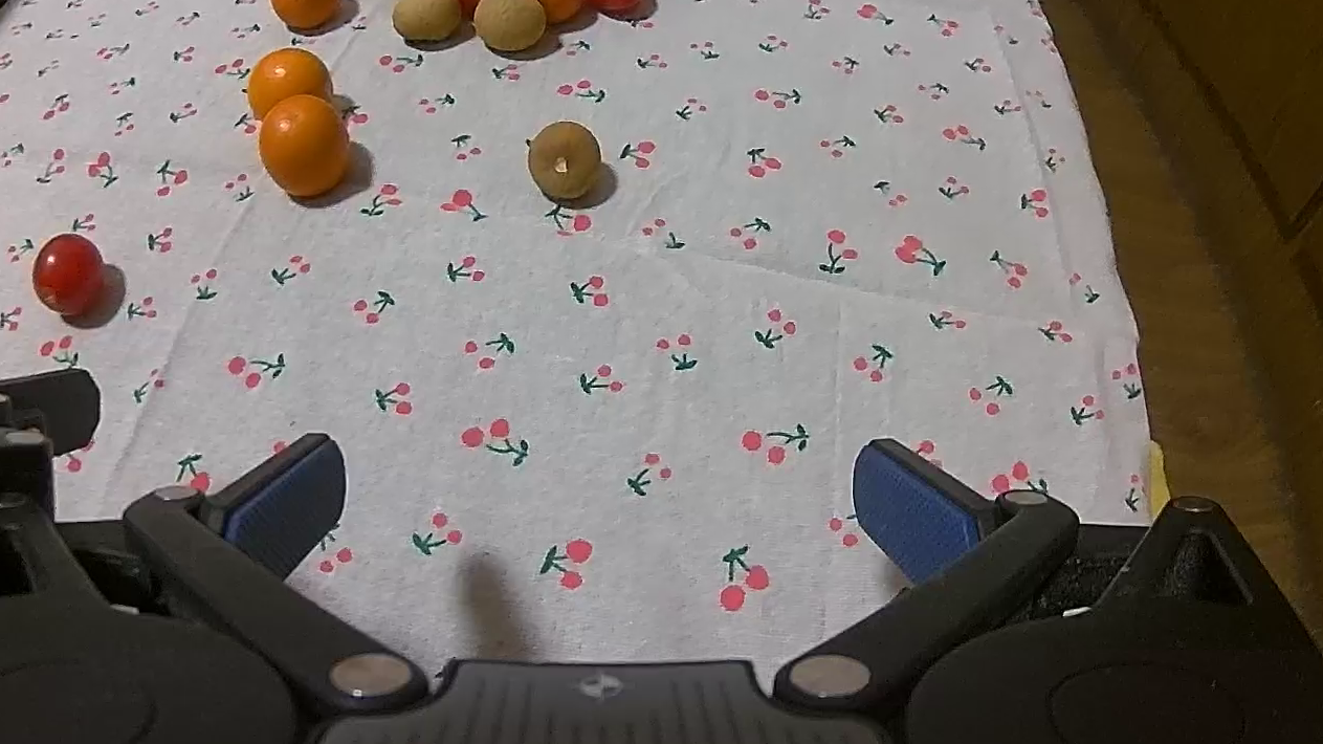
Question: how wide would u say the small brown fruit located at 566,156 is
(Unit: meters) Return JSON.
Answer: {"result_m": 0.025}

